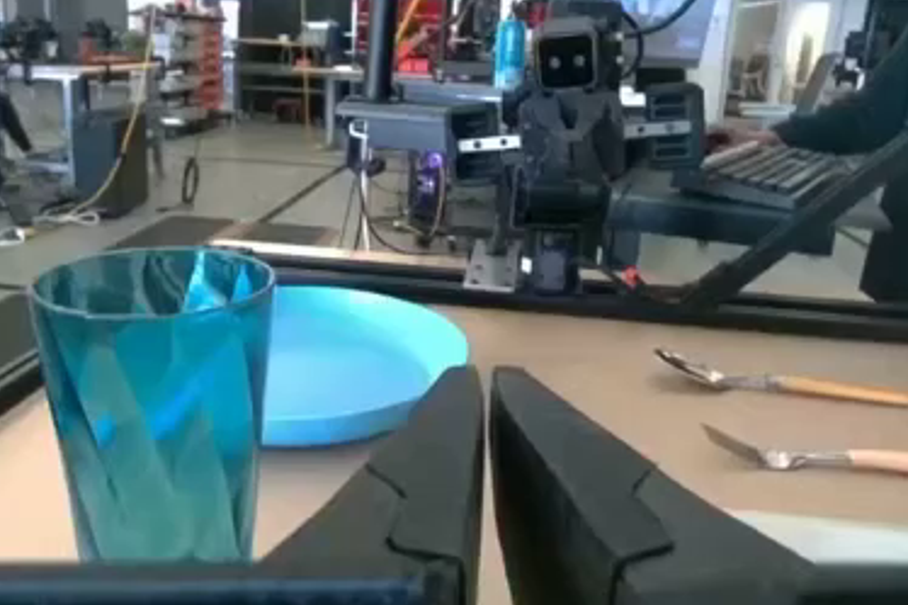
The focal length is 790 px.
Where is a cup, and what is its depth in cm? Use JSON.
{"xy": [178, 465], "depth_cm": 28.5}
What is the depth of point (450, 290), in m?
0.812
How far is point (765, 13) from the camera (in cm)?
547.4
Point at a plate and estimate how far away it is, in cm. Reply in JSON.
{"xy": [367, 348], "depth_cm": 67.5}
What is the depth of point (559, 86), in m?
0.584
